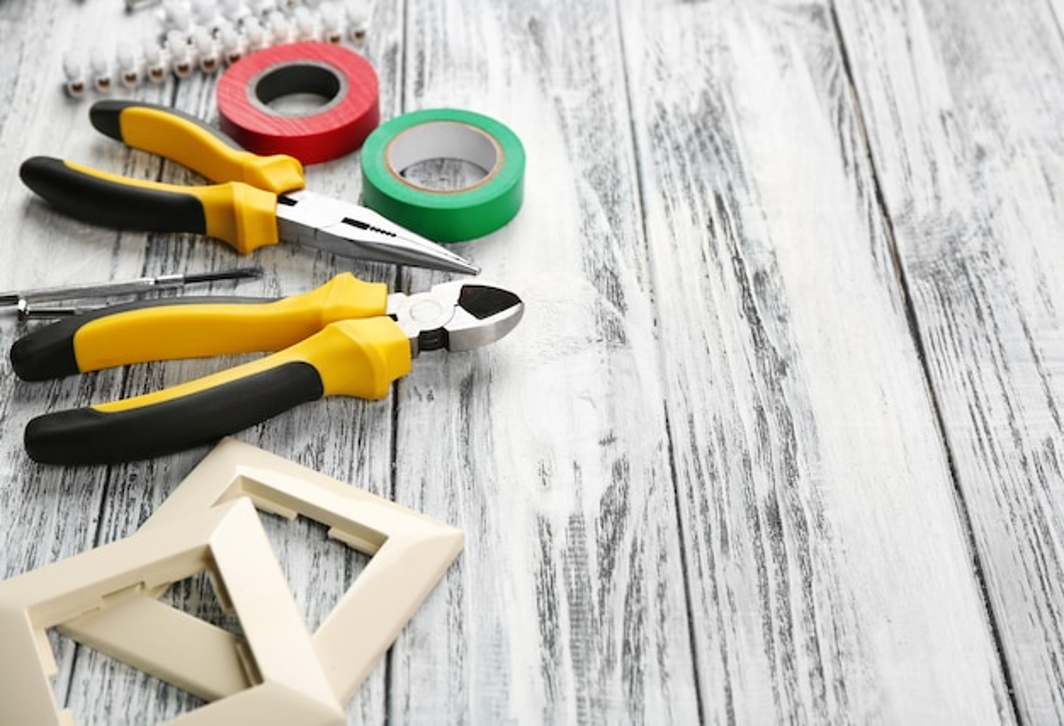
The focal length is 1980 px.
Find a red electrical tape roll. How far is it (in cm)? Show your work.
Position in the image: (293, 80)
Edges: (218, 102), (376, 101)
Size in the image = sqrt((376 - 218)^2 + (102 - 101)^2) = 158 px
Real size ≈ 6.1 cm
Depth = focal length * real size / size in the image = 1980 * 6.1 / 158 = 76.4 cm
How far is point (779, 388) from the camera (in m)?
0.692
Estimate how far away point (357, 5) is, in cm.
82.6
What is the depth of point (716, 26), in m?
0.841
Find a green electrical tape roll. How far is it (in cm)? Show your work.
Position in the image: (444, 143)
Edges: (362, 165), (522, 181)
Size in the image = sqrt((522 - 362)^2 + (181 - 165)^2) = 161 px
Real size ≈ 5.9 cm
Depth = focal length * real size / size in the image = 1980 * 5.9 / 161 = 72.6 cm
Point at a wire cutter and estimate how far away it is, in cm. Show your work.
Position in the image: (255, 390)
Edges: (31, 420), (520, 303)
Size in the image = sqrt((520 - 31)^2 + (420 - 303)^2) = 503 px
Real size ≈ 16.8 cm
Depth = focal length * real size / size in the image = 1980 * 16.8 / 503 = 66.1 cm
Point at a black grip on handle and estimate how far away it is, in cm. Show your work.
Position in the image: (172, 420)
Edges: (29, 451), (322, 386)
Size in the image = sqrt((322 - 29)^2 + (451 - 386)^2) = 300 px
Real size ≈ 9.7 cm
Depth = focal length * real size / size in the image = 1980 * 9.7 / 300 = 64.0 cm
